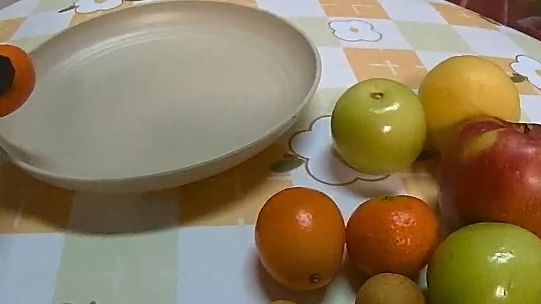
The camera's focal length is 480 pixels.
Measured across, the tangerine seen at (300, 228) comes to 1.3 inches.
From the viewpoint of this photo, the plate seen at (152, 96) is 10.8 inches away.
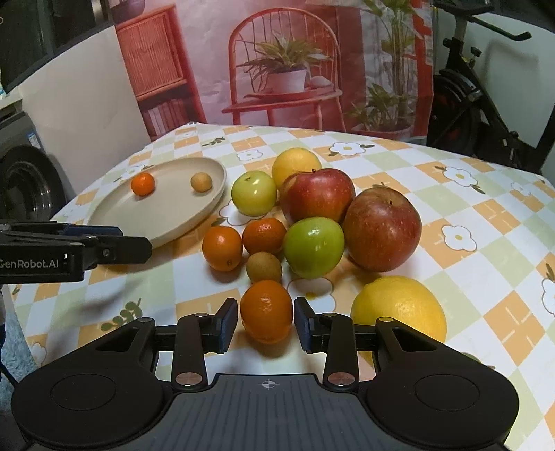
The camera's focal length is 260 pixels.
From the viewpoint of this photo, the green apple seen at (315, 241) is 7.0 inches away.
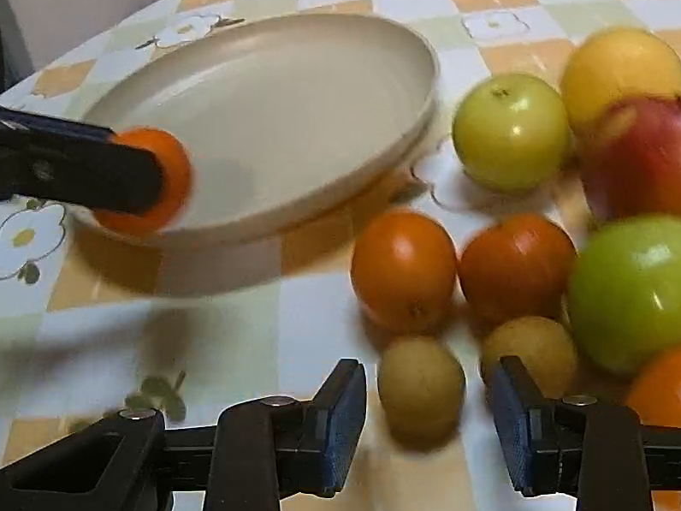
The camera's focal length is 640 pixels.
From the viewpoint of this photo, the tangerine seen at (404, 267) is 7.7 inches away.
